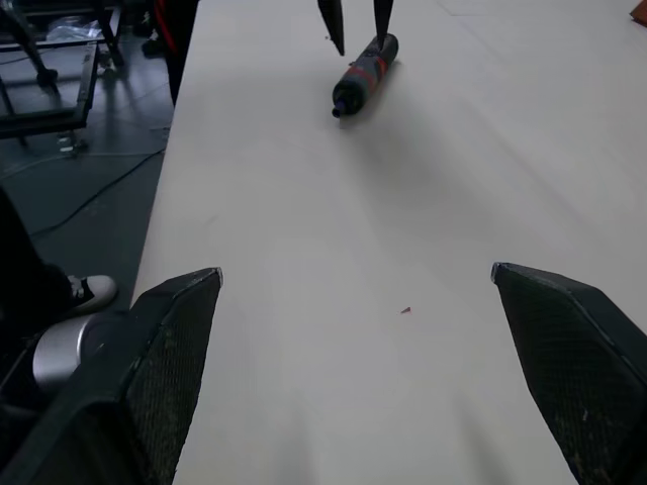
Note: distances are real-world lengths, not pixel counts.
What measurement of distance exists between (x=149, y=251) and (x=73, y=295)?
2.869ft

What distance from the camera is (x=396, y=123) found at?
1.217 feet

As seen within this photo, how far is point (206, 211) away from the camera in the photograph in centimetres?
29.4

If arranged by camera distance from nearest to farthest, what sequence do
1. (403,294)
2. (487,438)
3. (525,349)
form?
(525,349), (487,438), (403,294)

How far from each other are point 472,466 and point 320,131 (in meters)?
0.29

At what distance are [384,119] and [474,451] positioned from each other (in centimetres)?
29.1

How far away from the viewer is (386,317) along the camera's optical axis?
22.7 cm

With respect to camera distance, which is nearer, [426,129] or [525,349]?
[525,349]

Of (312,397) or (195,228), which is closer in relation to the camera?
(312,397)

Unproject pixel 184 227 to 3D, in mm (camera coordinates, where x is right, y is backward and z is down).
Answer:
(-99, -283, -13)

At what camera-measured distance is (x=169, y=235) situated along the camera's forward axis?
0.912 feet

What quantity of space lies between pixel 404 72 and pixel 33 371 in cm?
46.4

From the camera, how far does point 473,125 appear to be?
1.206 ft

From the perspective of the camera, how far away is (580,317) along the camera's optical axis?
69mm

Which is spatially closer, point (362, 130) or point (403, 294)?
point (403, 294)

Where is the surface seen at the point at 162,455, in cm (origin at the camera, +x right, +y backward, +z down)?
(-2.7, -6.5, 3.5)

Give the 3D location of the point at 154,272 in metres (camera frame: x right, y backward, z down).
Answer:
(-0.109, -0.255, 0.017)

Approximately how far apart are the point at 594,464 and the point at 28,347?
42.5cm

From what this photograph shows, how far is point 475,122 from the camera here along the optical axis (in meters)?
0.37

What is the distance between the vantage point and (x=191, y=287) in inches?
3.25

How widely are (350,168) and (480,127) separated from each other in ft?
0.45

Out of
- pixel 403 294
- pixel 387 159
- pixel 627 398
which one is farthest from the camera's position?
pixel 387 159

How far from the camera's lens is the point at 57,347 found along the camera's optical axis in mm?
338
